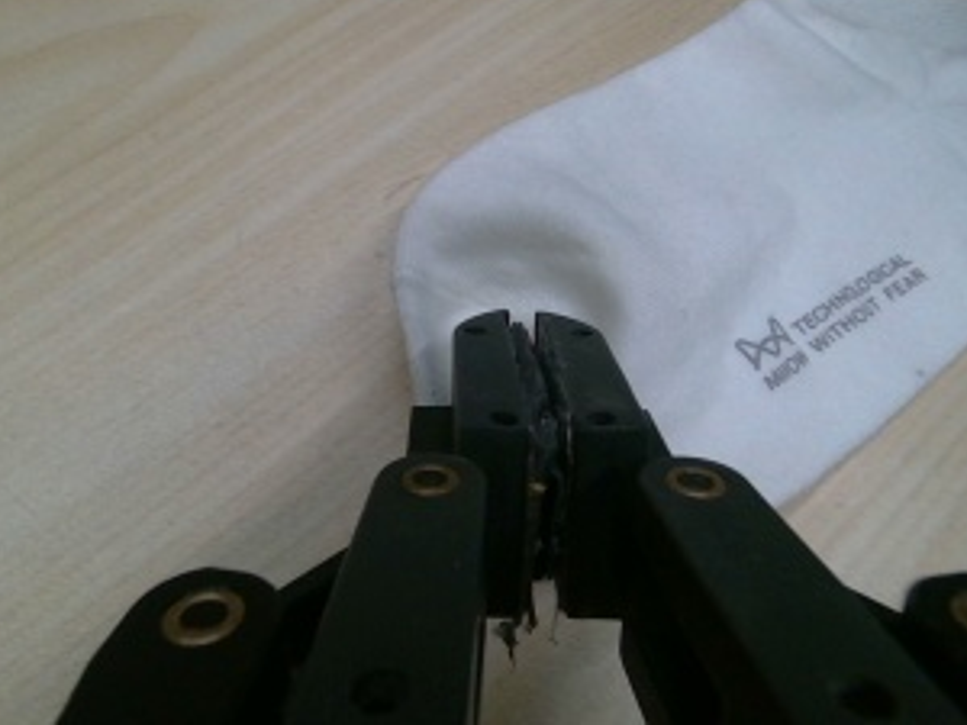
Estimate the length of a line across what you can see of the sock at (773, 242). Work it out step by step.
True size ≈ 8.5 cm
Edges: (654, 63), (888, 414)
Apparent size = √((888 − 654)² + (414 − 63)²) = 422 px
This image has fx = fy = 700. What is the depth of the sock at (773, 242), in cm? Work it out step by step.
Depth = focal length × true size / apparent size = 700 × 8.5 / 422 = 14.1 cm
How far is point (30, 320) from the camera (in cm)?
11.6
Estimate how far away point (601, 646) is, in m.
0.096
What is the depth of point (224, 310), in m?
0.120
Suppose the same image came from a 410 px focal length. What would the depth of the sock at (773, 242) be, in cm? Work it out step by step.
Depth = focal length × true size / apparent size = 410 × 8.5 / 422 = 8.3 cm
